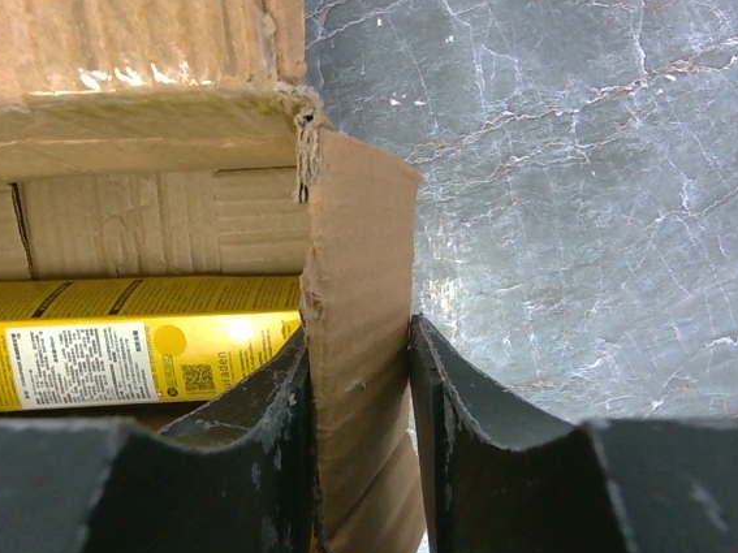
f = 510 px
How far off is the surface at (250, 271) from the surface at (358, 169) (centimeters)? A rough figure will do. About 13cm apart.
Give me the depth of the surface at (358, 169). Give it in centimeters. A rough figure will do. Its depth is about 11cm.
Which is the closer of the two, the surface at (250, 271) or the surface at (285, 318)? The surface at (285, 318) is nearer the lens.
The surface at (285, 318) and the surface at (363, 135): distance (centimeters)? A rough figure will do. Around 9cm.
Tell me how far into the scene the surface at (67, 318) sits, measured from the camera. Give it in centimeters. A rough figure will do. About 19cm.
